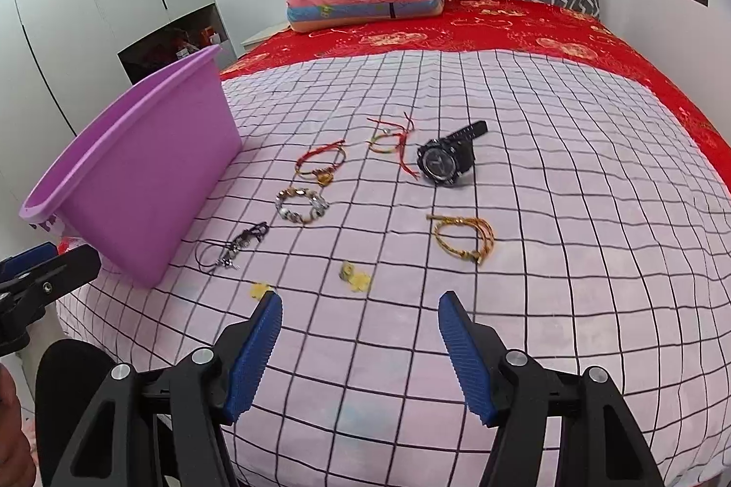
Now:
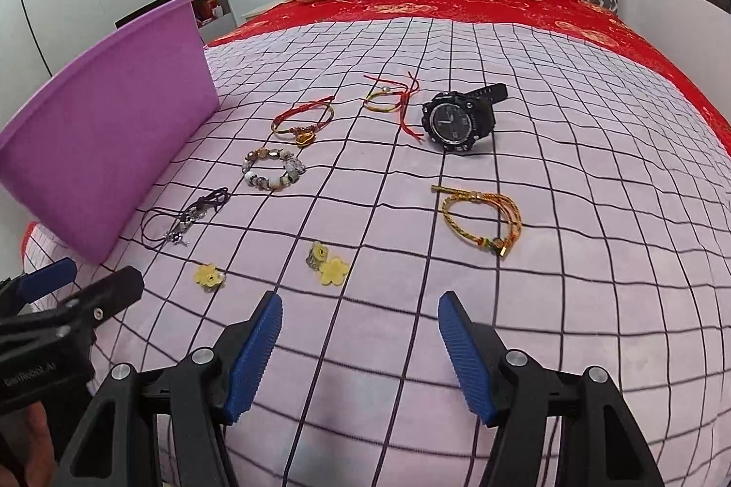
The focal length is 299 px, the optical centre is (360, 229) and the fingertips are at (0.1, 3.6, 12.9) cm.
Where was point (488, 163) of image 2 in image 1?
[469, 192]
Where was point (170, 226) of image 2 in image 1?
[220, 254]
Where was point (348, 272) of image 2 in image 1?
[370, 282]
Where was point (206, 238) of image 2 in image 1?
[255, 263]
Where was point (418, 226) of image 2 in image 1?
[417, 246]
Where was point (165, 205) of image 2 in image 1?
[213, 237]
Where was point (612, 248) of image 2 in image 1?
[568, 251]
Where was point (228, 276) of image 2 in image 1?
[279, 290]
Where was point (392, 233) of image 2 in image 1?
[399, 252]
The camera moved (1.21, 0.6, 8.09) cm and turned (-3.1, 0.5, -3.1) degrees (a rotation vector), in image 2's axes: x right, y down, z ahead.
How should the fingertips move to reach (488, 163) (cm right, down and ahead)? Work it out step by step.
Same point in image 1: (469, 192)
Lens distortion: too large to triangulate
Depth by eye: about 23.7 cm
Right of the camera: about 11.1 cm
Down from the camera: about -5.7 cm
From the fingertips = (right, down, depth) - fingertips = (11.1, -5.7, 23.7) - (0.1, 3.6, 12.9) = (11.0, -9.3, 10.8) cm
Between the fingers? no
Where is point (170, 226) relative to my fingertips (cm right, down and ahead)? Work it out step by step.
Same point in image 1: (220, 254)
Lens distortion: too large to triangulate
Depth by eye: about 24.8 cm
Right of the camera: about -18.4 cm
Down from the camera: about -0.3 cm
From the fingertips = (right, down, depth) - fingertips = (-18.4, -0.3, 24.8) - (0.1, 3.6, 12.9) = (-18.5, -3.9, 11.9) cm
Between the fingers? no
